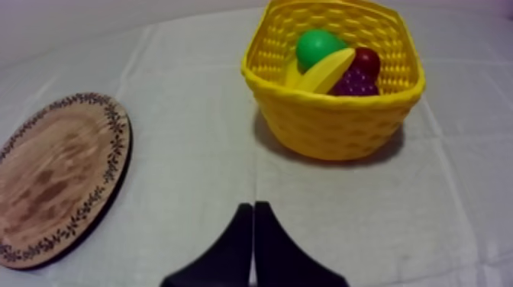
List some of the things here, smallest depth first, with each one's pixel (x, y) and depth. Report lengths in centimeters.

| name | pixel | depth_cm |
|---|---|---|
| yellow basket | [311, 125] | 26.7 |
| purple grape bunch | [354, 82] | 33.2 |
| round wooden board | [59, 169] | 34.2 |
| yellow banana | [320, 79] | 34.4 |
| red apple | [366, 59] | 35.9 |
| green fruit | [313, 46] | 37.6 |

